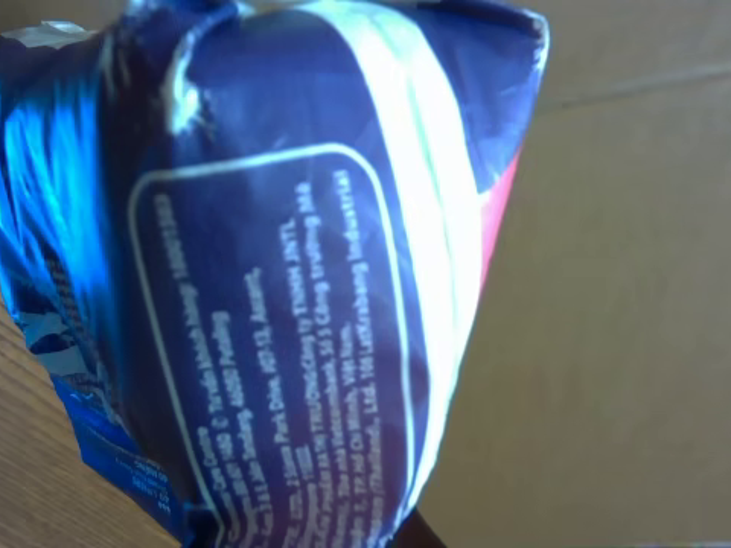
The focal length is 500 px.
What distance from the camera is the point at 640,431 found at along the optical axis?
498 mm

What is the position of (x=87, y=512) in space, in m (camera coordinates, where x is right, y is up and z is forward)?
(-0.172, -0.148, 0.288)

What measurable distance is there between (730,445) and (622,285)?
10.12 inches

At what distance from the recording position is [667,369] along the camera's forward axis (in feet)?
1.479

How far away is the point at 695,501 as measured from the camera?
22.48 inches

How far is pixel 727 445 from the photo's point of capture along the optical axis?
0.515m

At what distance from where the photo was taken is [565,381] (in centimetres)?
45.3

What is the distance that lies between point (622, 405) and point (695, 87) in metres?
0.288

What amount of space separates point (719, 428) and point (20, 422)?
0.579m

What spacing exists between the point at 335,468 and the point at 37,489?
28.1 cm

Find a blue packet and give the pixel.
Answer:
(290, 289)

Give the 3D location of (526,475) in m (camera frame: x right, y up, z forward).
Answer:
(0.165, -0.209, 0.530)

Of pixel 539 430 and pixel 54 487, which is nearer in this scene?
pixel 54 487

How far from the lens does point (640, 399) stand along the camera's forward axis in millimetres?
473

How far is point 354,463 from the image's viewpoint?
0.061m

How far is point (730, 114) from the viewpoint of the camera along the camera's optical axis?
0.319 meters
